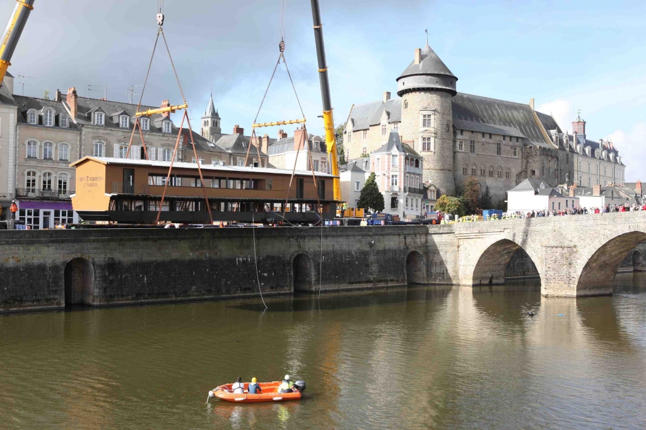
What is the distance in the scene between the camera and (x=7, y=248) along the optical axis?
33344 mm

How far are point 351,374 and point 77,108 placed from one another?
39486 mm

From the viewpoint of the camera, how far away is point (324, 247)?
1794 inches

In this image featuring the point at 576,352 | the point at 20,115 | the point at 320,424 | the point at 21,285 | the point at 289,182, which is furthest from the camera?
the point at 20,115

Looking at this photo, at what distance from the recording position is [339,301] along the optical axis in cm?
4162

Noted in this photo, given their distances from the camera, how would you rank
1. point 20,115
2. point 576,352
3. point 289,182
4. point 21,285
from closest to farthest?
point 576,352
point 21,285
point 289,182
point 20,115

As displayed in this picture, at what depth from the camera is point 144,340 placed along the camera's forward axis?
95.7 ft

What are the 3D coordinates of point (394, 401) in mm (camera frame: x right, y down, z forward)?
(2282, 5942, 21453)

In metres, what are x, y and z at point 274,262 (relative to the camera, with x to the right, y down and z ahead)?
(-3.09, 3.05, 43.06)

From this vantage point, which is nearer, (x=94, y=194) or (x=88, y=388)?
(x=88, y=388)

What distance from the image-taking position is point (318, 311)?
37.5m

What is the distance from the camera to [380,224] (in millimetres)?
53406

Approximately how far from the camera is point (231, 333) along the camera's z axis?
30.8 meters

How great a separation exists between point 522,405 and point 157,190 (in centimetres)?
2438

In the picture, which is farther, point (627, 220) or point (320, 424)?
point (627, 220)

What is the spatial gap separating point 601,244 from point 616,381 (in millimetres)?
17024

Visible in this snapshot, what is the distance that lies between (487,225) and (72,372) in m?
31.6

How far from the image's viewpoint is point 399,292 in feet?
153

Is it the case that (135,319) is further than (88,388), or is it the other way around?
(135,319)

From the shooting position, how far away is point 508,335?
31984mm

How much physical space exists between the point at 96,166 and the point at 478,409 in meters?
25.4

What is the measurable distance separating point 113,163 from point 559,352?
24345 millimetres

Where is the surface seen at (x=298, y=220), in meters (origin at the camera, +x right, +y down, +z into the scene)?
(-1.66, 0.36, 44.84)
